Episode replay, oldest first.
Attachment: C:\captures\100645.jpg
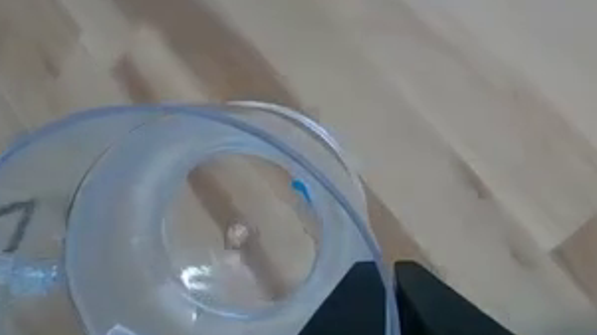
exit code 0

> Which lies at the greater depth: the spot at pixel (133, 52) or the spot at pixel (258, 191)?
The spot at pixel (133, 52) is deeper.
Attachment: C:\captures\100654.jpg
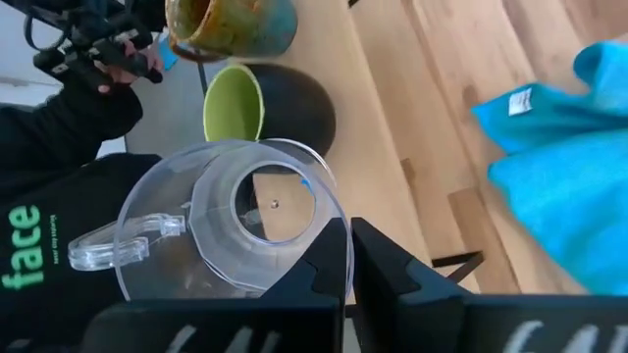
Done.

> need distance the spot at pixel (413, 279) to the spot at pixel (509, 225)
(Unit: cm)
My estimate is 35.0 cm.
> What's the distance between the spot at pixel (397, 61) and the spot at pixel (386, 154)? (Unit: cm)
The distance is about 21.3 cm.
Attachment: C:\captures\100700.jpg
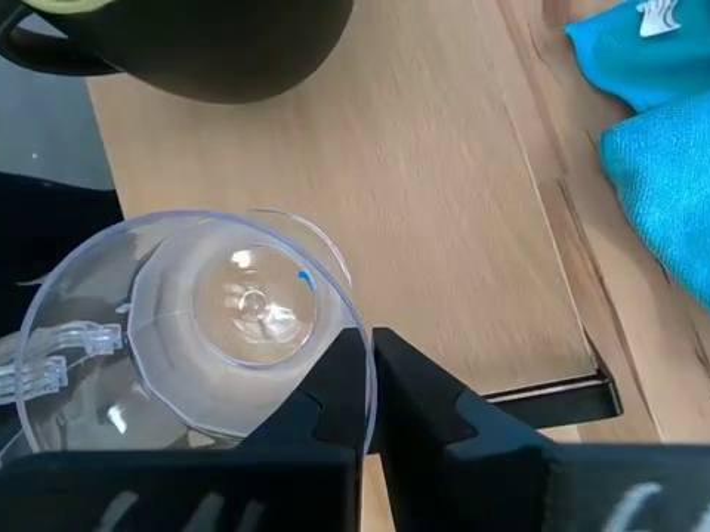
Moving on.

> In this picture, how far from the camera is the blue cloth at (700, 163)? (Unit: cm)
27.4 cm, roughly.
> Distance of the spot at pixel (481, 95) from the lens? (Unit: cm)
I'd estimate 19.1 cm.
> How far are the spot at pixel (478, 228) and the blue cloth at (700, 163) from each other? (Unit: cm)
It comes to 16.7 cm.
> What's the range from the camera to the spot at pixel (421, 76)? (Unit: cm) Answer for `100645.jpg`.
Maybe 29.9 cm.
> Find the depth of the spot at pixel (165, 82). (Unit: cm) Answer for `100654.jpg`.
It's 269.4 cm away.
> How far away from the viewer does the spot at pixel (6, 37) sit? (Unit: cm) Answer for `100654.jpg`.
232.7 cm from the camera.
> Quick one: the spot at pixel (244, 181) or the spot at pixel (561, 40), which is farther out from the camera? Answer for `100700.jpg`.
The spot at pixel (561, 40) is farther.
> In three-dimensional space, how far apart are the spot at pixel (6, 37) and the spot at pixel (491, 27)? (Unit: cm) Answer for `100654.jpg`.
Best guess: 330.0 cm.
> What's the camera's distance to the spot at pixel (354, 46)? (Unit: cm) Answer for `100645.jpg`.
31.7 cm or so.
